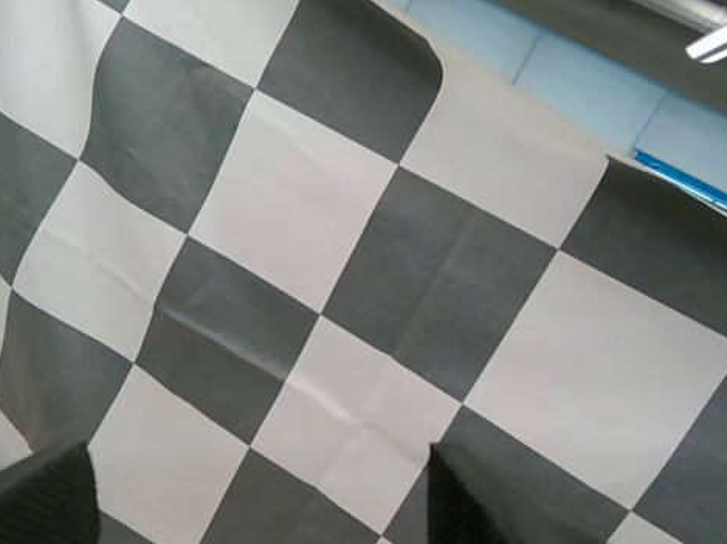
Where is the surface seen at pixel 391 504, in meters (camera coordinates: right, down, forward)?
(0.026, 0.222, 0.563)

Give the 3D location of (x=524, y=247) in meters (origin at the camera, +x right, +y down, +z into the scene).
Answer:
(0.136, -0.020, 0.520)

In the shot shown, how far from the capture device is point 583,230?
0.507 meters

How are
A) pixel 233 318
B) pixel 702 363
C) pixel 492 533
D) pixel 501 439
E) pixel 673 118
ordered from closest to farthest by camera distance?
pixel 492 533 → pixel 702 363 → pixel 501 439 → pixel 233 318 → pixel 673 118

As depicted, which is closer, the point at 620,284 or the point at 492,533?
the point at 492,533

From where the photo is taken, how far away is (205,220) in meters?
0.592

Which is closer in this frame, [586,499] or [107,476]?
[586,499]

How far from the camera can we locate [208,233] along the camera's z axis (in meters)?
0.592

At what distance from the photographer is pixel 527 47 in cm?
522.9

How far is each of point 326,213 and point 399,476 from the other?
258mm

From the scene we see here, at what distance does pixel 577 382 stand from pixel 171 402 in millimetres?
397

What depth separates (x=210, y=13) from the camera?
22.70 inches

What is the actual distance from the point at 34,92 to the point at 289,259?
32.9cm

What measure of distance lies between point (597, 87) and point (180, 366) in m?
5.254

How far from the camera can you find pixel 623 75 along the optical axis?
5.085 metres

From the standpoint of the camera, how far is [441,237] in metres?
0.539

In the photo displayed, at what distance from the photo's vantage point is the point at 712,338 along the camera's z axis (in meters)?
0.478

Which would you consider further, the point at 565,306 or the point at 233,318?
the point at 233,318

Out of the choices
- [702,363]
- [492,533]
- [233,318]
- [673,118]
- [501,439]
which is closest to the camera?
[492,533]

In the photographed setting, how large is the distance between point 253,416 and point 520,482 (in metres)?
0.261

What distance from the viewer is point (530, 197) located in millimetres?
518

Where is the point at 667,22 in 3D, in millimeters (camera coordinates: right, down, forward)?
(2397, -1970, 4966)

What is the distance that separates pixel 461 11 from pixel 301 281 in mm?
5327
